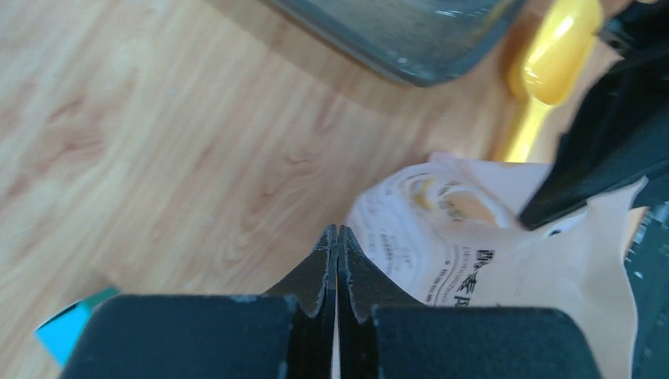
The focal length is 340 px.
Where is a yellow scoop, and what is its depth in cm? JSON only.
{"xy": [547, 67], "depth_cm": 33.5}
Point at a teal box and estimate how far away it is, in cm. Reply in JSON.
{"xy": [59, 332], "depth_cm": 25.9}
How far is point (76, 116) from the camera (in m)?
0.310
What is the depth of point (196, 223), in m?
0.320
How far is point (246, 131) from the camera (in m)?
0.329
